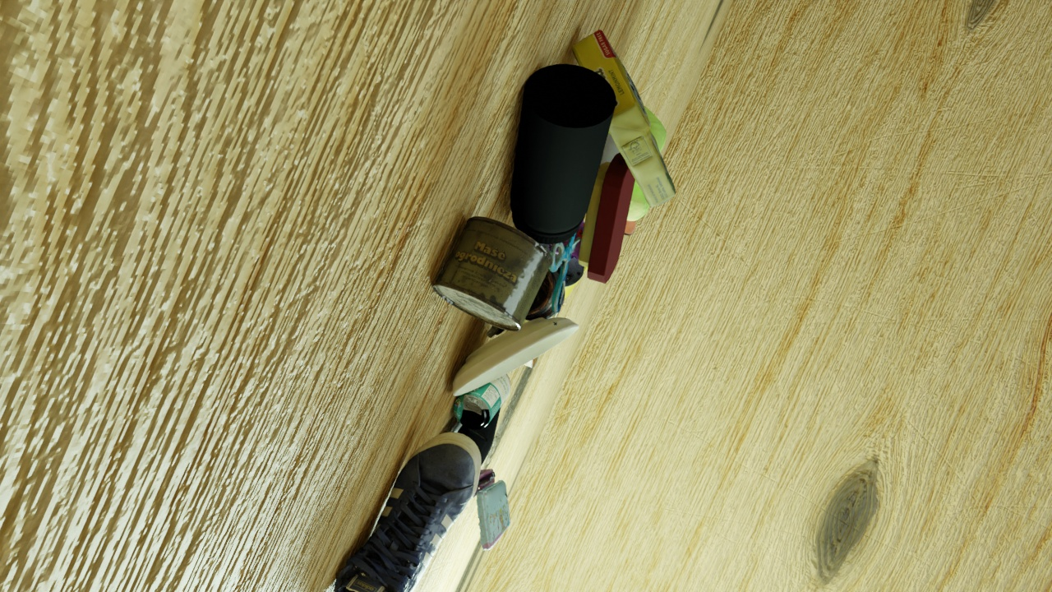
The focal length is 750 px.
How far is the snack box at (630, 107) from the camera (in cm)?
83.9
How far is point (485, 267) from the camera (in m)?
0.662
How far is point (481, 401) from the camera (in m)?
1.035
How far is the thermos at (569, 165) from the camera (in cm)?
77.6
